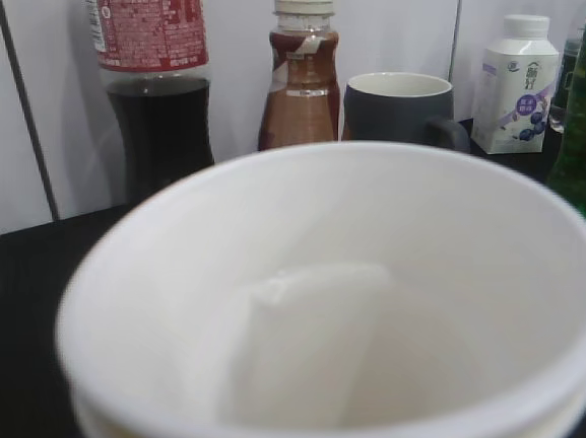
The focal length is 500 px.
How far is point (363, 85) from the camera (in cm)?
38.3
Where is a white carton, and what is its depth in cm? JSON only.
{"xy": [512, 87], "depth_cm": 42.8}
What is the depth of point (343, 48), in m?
0.419
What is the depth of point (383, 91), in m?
0.391
